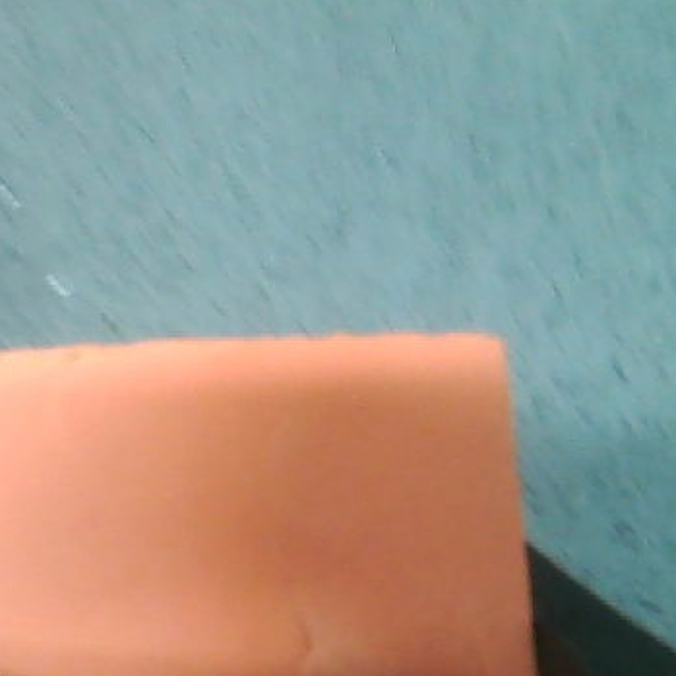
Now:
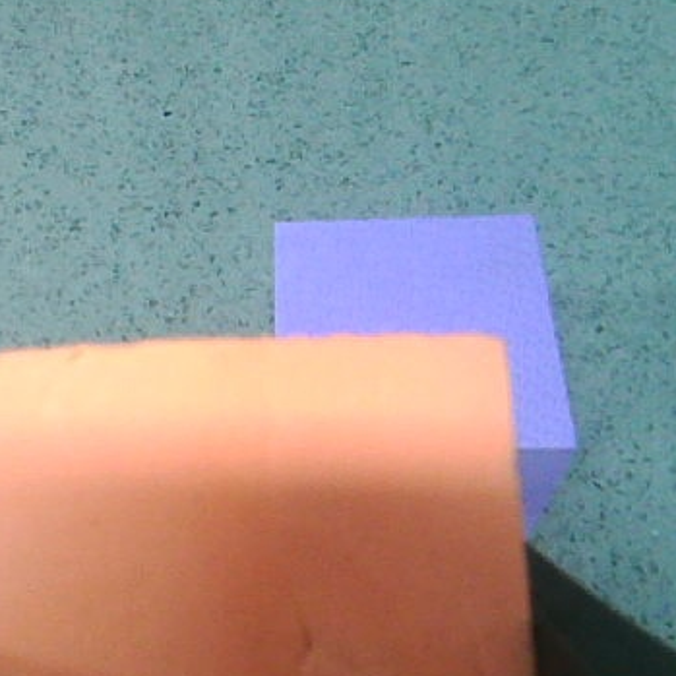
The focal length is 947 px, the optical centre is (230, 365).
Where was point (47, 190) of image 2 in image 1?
out of view
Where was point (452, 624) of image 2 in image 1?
moved
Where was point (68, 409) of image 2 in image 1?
moved
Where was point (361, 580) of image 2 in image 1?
moved
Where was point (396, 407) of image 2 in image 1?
moved
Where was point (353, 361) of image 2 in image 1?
moved
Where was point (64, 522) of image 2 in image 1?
moved
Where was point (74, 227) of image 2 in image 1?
out of view
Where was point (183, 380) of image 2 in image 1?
moved
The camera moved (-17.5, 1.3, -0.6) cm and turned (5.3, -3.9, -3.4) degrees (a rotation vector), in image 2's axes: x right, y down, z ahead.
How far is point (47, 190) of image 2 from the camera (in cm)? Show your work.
Match in image 1: out of view, so can't triangulate
Depth ≈ 31.8 cm
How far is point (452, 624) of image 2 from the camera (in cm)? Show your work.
Match in image 1: it moved, so can't triangulate
Depth ≈ 8.8 cm
